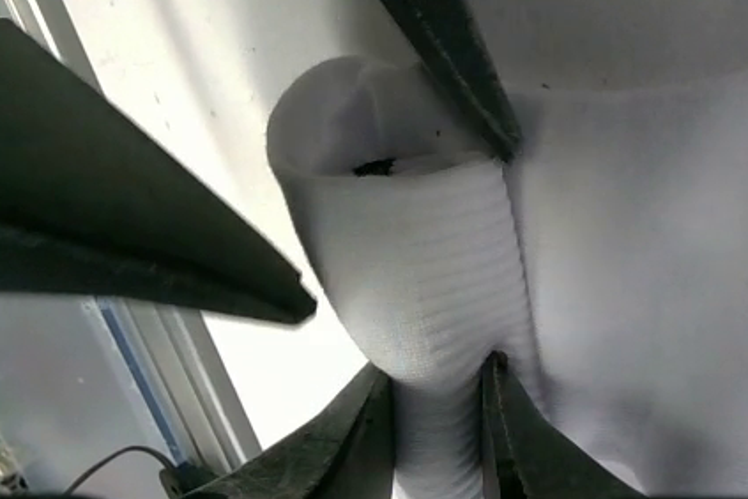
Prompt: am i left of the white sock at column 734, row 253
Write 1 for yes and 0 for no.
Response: 1

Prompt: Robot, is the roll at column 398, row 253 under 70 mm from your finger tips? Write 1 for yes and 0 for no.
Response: 1

